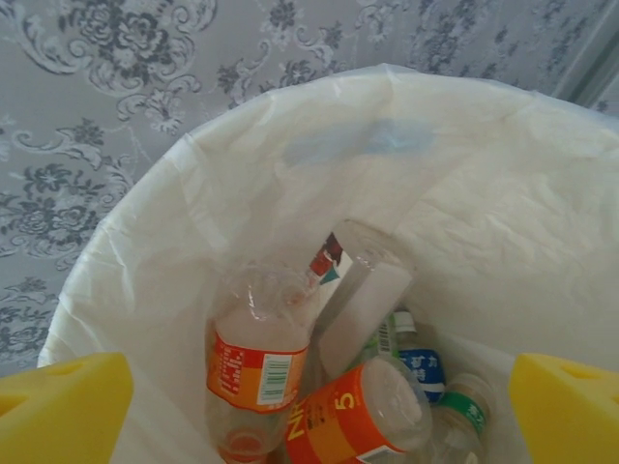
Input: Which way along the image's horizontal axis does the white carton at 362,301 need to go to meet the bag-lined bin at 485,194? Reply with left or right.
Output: right
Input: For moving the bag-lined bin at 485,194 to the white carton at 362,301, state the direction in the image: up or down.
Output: down
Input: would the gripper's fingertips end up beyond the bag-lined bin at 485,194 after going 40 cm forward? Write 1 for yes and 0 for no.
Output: 1
